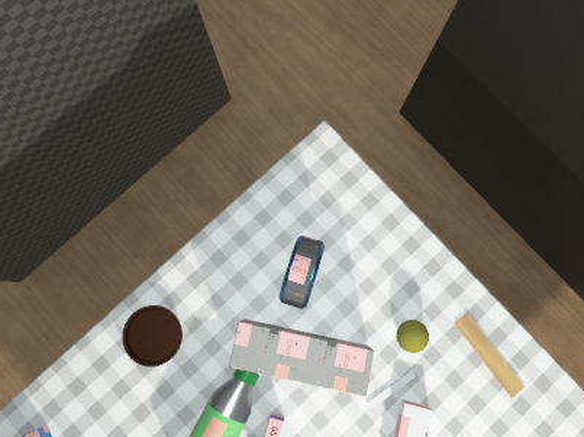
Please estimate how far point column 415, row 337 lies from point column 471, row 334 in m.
Roughly 0.09 m.

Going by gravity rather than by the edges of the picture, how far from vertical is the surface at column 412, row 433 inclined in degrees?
Roughly 90 degrees.

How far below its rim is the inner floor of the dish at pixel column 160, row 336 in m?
Roughly 0.01 m.

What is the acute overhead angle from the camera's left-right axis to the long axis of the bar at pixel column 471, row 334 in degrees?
Roughly 54 degrees.

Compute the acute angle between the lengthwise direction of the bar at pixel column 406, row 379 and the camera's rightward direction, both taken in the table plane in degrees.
Roughly 34 degrees.

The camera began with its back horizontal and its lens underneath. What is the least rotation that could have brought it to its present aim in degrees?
Roughly 7 degrees.

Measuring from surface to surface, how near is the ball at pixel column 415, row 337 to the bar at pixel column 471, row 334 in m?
Roughly 0.04 m.

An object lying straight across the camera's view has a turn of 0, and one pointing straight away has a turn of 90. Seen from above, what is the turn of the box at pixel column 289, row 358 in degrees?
Roughly 12 degrees.

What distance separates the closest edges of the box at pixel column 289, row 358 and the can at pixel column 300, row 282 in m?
Roughly 0.03 m.

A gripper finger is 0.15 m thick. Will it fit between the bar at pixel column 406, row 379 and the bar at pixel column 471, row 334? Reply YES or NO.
NO.

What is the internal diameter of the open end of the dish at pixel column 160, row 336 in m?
Roughly 0.07 m.

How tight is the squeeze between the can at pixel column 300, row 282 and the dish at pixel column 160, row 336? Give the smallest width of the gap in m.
Roughly 0.13 m.

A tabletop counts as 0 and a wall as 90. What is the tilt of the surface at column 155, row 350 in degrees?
Roughly 0 degrees.

